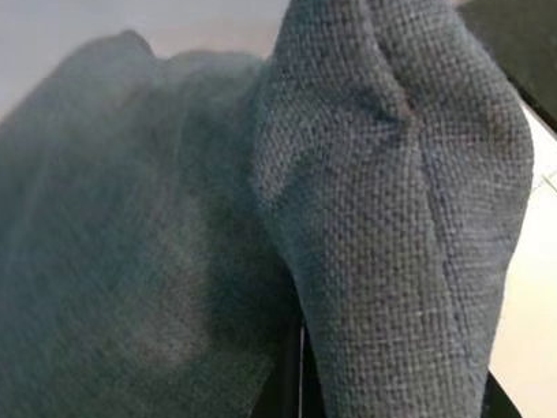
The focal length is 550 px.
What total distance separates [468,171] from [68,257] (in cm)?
9.8

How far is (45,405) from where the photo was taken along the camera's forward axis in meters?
0.122

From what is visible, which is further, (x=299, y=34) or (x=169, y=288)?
(x=169, y=288)

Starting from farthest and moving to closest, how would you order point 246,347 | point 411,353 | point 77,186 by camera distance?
point 77,186
point 246,347
point 411,353

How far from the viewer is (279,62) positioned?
8.0cm

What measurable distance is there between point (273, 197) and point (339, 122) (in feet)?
0.047

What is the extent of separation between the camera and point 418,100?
0.073 m

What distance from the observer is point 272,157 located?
0.079m

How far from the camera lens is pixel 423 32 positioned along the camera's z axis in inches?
2.88

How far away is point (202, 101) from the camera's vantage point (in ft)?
0.425

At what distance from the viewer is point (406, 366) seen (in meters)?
0.062

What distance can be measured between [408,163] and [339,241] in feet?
0.044

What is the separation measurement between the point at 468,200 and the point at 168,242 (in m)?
0.068

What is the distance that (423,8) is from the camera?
0.243ft

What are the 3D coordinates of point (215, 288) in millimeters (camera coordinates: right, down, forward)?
(-12, 16, 110)

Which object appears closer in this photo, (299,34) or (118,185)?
(299,34)

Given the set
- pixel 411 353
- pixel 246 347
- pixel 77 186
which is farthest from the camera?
pixel 77 186

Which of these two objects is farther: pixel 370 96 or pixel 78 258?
pixel 78 258

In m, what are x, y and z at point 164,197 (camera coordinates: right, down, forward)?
(-0.025, -0.003, 0.125)

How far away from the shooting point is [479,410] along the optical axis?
0.213 feet

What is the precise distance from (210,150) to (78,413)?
0.201ft

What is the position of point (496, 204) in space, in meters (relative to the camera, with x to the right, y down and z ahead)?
(0.030, -0.001, 0.074)
